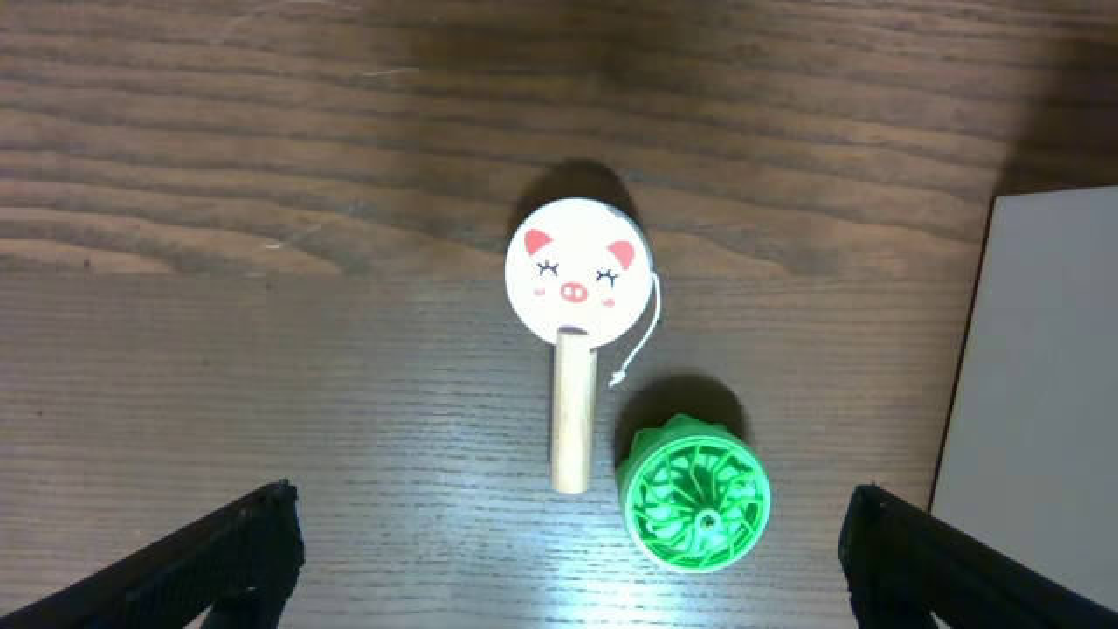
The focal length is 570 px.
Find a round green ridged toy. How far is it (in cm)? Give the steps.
Pixel: (692, 481)
Edge pixels: (625, 525), (760, 464)
Size in pixels = sqrt((760 - 625)^2 + (525 - 464)^2) = 148 px
True size ≈ 5.0 cm
Depth = focal length * true size / size in pixels = 570 * 5.0 / 148 = 19.3 cm
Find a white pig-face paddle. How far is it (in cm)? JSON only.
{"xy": [580, 278], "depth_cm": 18.8}
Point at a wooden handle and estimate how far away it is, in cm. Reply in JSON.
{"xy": [577, 357], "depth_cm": 19.1}
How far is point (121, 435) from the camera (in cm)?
21.1
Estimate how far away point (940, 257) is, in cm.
20.8
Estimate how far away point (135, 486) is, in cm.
21.3
